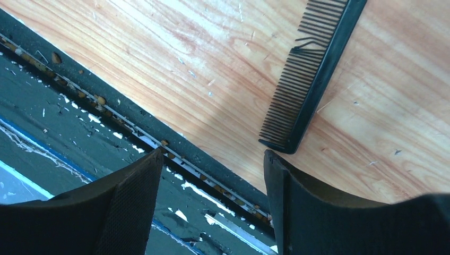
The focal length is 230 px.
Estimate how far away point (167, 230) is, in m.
0.210
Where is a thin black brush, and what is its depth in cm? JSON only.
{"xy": [330, 18], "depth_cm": 11.2}
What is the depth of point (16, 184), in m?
0.241
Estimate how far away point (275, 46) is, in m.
0.124
